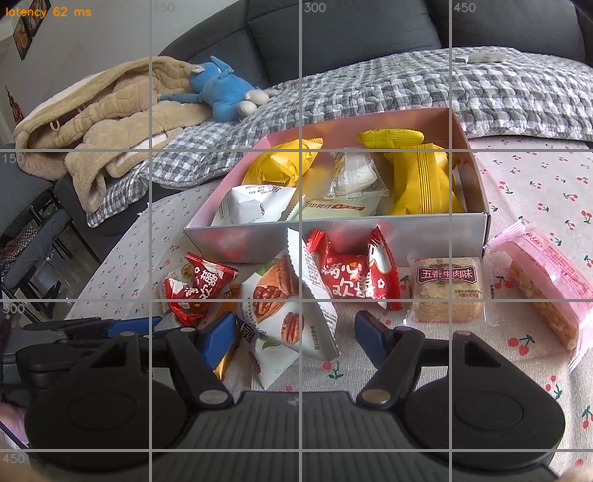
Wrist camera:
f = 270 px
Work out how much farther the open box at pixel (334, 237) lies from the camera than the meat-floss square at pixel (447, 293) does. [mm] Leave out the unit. 49
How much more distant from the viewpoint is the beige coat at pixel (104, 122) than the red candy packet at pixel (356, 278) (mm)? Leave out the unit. 490
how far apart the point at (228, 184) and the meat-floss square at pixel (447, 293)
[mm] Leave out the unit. 251
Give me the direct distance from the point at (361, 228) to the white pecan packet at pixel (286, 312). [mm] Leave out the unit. 72
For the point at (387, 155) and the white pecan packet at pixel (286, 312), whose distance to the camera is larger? point at (387, 155)
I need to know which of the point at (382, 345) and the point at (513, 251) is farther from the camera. point at (513, 251)
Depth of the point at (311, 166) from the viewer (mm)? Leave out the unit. 331
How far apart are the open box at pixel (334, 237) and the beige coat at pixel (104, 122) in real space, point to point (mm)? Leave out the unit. 872
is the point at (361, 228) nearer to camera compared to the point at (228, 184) Yes.
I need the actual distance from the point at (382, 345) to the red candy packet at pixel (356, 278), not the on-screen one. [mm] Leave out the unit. 64
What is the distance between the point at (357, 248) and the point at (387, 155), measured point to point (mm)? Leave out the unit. 117
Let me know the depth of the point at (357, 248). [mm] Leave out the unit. 176
